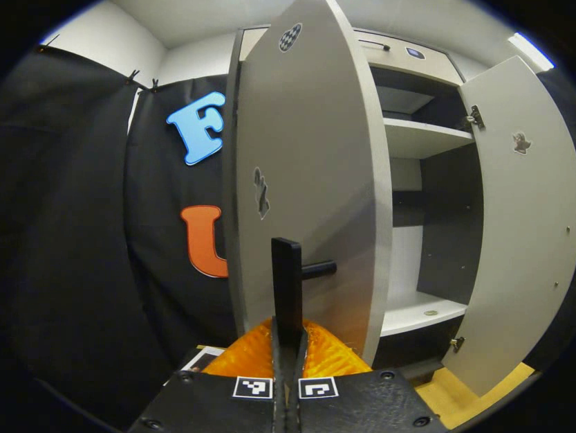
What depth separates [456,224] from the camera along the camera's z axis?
36.9 cm

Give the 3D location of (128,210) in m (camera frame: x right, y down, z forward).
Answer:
(-0.577, -0.031, 0.653)

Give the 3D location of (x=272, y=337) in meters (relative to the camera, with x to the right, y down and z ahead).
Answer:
(-0.009, 0.076, 0.106)

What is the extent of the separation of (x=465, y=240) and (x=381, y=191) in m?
0.389

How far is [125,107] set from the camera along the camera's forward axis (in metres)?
0.586

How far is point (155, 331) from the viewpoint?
0.641 meters

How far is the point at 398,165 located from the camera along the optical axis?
0.506 meters

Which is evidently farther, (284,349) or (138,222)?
(138,222)

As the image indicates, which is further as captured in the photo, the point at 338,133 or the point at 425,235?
the point at 425,235

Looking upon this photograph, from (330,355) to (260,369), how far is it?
0.035 m

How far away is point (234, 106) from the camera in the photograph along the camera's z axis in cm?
25.1

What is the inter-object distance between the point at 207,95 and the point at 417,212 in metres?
0.830

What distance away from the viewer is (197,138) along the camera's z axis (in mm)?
675

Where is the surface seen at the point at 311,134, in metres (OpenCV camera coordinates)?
(0.016, -0.064, 0.144)

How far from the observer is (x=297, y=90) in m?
0.151

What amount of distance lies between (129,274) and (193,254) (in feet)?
0.882

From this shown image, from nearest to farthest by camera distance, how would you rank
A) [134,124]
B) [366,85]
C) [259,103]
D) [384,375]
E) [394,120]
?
1. [384,375]
2. [366,85]
3. [259,103]
4. [394,120]
5. [134,124]

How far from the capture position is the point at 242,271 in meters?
0.249

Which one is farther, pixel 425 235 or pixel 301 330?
pixel 425 235

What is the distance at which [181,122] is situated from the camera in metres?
0.669

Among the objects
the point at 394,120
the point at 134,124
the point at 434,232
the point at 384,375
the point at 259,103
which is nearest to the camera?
the point at 384,375

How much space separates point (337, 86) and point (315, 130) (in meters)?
0.039

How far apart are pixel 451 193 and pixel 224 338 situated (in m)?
0.888
